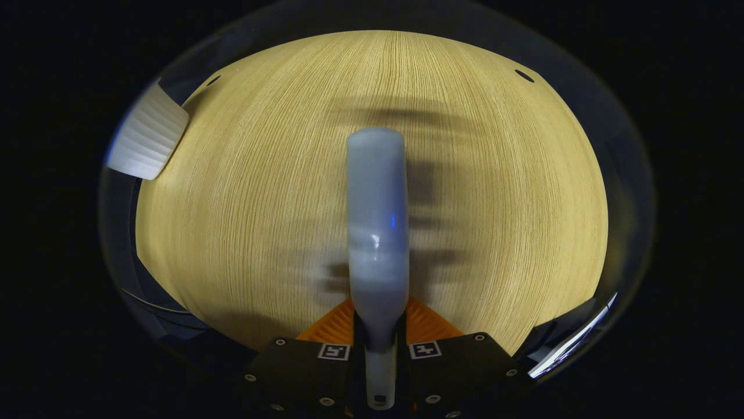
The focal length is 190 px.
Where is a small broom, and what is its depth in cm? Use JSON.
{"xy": [376, 227], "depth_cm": 9.5}
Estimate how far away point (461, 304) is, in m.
0.131
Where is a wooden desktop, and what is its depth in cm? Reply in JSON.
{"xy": [244, 192], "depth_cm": 14.4}
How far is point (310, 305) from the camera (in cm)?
13.3
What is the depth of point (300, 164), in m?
0.146
